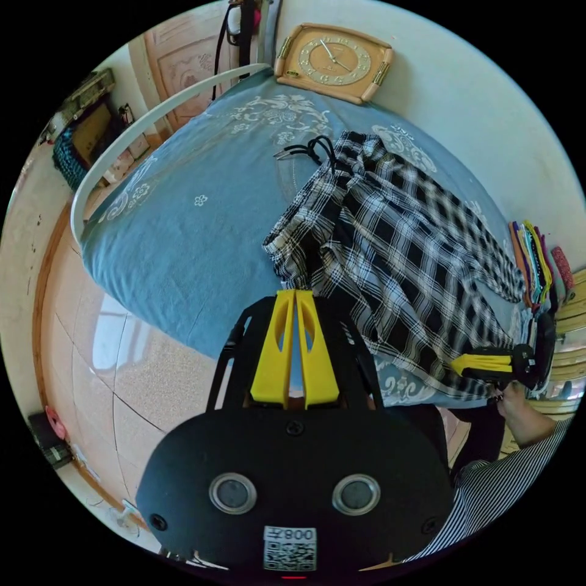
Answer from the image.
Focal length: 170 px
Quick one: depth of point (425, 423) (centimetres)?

20.0

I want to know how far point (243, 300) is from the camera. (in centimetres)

20.8

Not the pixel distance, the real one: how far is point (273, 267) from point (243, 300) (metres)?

0.057

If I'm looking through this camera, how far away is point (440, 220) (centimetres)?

28.7

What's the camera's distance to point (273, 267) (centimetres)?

21.9

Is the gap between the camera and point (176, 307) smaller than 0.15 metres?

Nope

